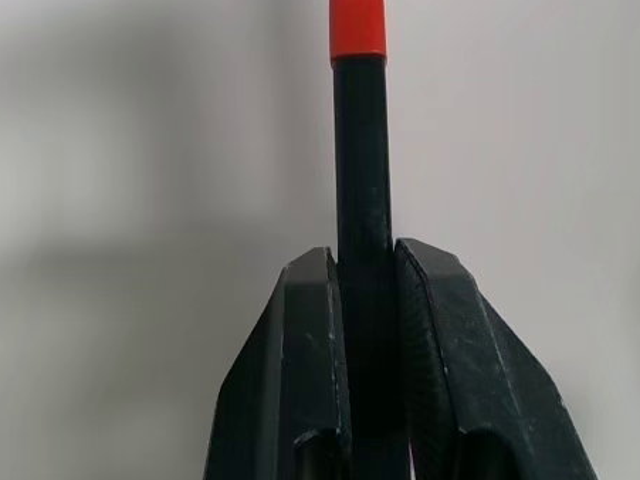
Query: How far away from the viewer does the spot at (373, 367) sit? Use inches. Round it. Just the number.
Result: 3
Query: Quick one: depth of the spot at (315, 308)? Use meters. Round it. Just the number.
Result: 0.07
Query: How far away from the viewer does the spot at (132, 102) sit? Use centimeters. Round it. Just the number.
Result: 13
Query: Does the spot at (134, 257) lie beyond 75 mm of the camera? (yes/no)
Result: yes
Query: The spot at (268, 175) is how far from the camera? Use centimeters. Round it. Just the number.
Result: 13
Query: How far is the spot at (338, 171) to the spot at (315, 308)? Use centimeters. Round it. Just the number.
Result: 3
